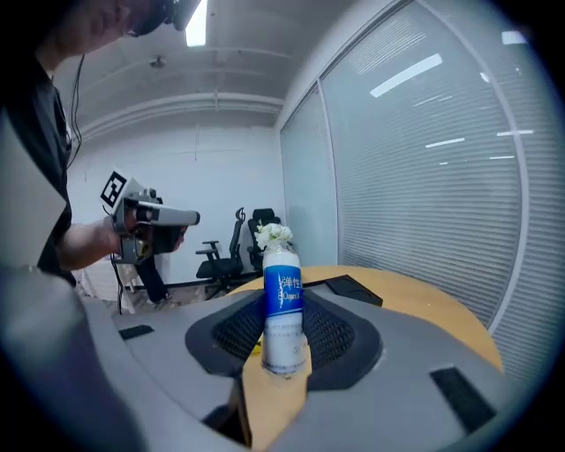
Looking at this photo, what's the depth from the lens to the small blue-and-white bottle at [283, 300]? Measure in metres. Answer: 0.10
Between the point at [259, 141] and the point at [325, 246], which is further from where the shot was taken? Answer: point at [259, 141]
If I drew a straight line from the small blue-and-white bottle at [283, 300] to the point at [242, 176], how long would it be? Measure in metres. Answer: 2.21
